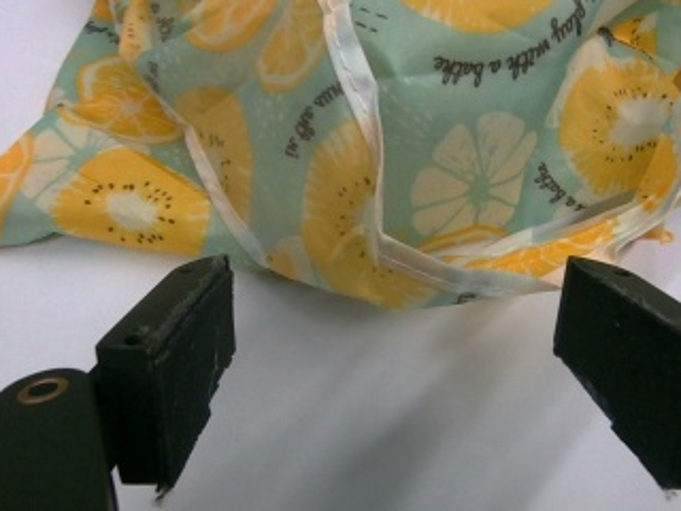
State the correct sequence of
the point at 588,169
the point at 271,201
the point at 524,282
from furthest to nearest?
1. the point at 588,169
2. the point at 271,201
3. the point at 524,282

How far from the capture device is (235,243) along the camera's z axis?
141mm

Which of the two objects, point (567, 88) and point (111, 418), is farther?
point (567, 88)

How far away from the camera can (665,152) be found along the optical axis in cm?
12.9

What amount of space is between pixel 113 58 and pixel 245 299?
0.397 ft

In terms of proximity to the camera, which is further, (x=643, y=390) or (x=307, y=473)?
(x=307, y=473)

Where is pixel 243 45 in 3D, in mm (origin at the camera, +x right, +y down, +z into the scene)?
(-25, -54, 119)

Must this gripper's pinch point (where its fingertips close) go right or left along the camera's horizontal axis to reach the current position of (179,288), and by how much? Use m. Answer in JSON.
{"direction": "left", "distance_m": 0.042}

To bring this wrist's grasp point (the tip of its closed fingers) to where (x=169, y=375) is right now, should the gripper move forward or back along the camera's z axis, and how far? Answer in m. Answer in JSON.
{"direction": "back", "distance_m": 0.043}

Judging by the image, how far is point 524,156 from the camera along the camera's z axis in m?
0.125

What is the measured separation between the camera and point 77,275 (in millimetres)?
156

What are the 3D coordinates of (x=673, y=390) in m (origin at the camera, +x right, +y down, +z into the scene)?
(0.050, 0.020, 0.067)

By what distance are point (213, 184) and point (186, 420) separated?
0.270ft

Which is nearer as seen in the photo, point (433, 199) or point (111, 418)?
point (111, 418)

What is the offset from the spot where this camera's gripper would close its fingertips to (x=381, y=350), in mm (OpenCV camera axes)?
(-1, 22, 28)

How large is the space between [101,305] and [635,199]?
0.565 feet

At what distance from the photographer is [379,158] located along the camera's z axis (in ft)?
0.331

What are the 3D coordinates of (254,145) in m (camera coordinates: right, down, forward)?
(-0.022, -0.029, 0.122)

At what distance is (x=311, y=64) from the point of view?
10.4cm

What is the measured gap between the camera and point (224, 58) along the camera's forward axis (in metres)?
0.124

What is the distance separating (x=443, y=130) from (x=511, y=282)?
0.134ft

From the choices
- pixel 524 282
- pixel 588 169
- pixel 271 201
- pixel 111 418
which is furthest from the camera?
pixel 588 169

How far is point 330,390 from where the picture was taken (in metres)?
0.137

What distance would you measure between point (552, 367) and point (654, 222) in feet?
0.166

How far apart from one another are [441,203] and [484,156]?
1.7 centimetres

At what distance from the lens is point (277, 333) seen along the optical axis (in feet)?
0.477

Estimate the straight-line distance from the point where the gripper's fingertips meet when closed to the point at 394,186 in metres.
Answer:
0.026
